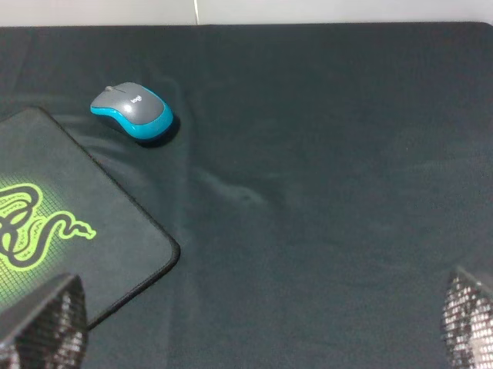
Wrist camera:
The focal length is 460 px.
<question>Lateral offset direction of the mouse relative to the TCP: left or right?</question>
<answer>left</answer>
<question>Estimate the camera's range to the mouse.</question>
<answer>465 mm</answer>
